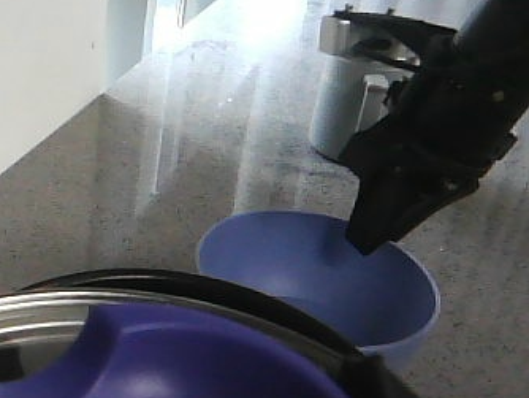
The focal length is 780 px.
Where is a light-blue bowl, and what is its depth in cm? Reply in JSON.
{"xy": [379, 297], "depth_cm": 50.8}
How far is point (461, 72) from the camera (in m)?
0.444
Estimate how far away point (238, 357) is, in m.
0.100
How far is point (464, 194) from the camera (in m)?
0.470
